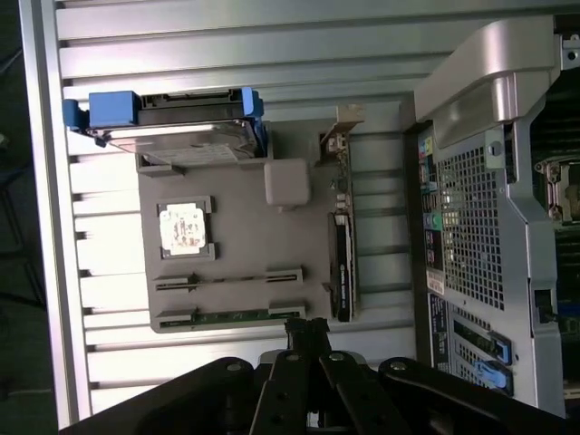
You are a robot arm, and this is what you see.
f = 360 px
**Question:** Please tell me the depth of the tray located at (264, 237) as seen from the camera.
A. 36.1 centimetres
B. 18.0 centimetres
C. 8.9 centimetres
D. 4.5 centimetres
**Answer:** A

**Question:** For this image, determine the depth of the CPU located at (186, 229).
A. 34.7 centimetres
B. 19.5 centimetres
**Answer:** A

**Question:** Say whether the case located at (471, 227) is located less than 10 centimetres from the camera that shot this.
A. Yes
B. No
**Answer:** B

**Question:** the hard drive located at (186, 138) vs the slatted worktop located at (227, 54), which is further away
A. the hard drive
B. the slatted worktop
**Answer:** B

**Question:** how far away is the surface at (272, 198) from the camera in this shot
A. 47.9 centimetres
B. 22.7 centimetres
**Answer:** B

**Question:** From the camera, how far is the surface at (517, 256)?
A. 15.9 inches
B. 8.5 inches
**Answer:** B

